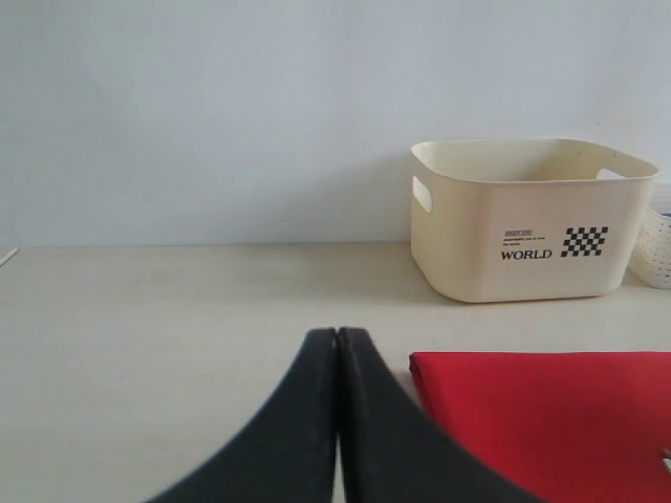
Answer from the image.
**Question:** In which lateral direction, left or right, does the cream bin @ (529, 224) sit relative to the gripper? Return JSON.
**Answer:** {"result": "right"}

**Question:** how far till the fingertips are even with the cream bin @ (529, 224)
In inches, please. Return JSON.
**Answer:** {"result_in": 15.3}

